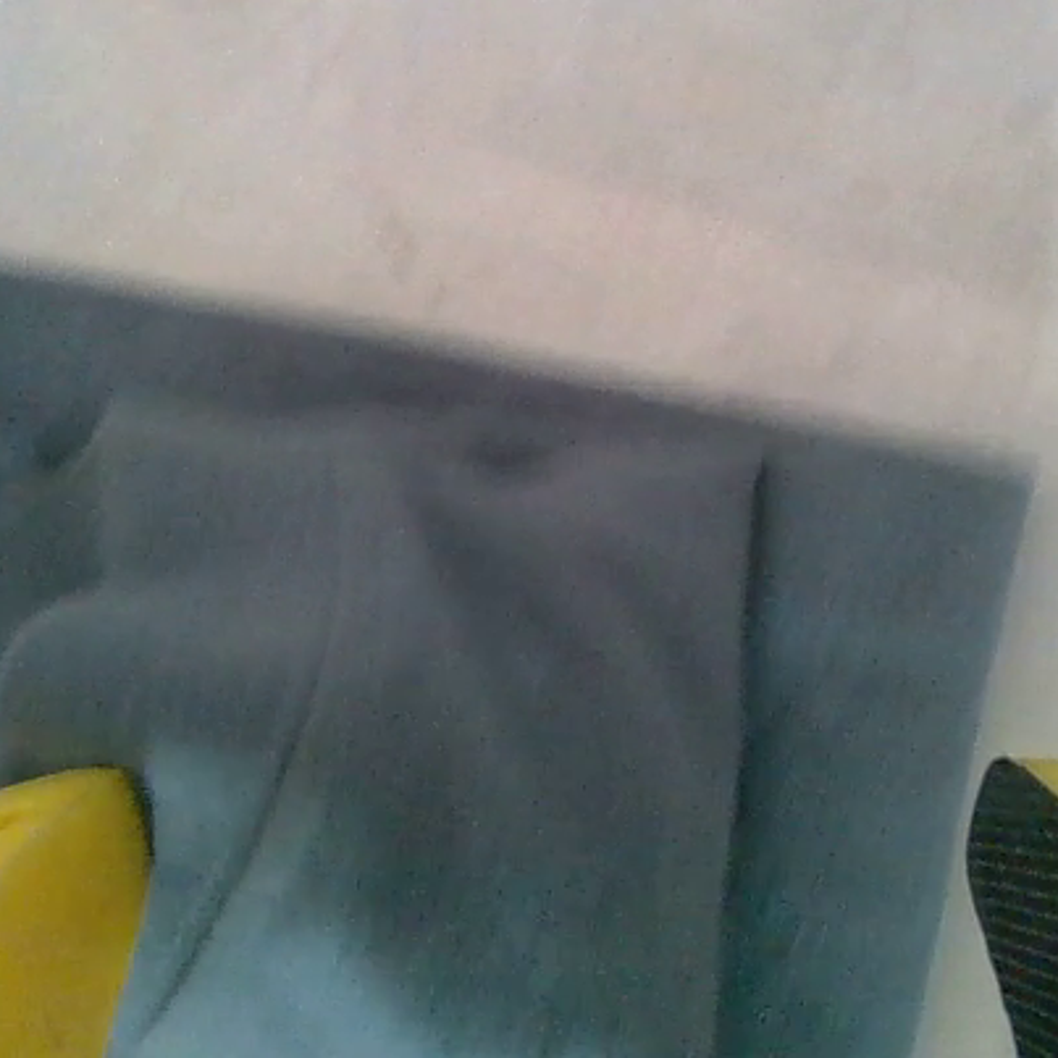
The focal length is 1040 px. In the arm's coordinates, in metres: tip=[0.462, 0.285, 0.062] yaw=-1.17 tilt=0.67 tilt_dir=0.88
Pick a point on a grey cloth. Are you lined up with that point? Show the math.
Grey cloth: pixel (539, 710)
Going straight down, the gripper lands at: (607, 786)
Gap right in the image ≈ -0.006 m
Gap up in the image ≈ 0.008 m
Image right, in the arm's axes = (cos(yaw), sin(yaw)) = (cos(-1.17), sin(-1.17)) = (0.390, -0.921)
Image up, in the arm's axes = (-sin(yaw), cos(yaw)) = (0.921, 0.390)
Move = gap right × image right + gap up × image up = -0.006 × (0.390, -0.921) + 0.008 × (0.921, 0.390) = (0.005, 0.009) m
New position = tip + move = (0.462, 0.285) + (0.005, 0.009) = (0.467, 0.294) m
Distance to move = √(0.005² + 0.009²) = 0.010 m
Lined up (within 0.02 m)? 0.010 < 0.02, so yes
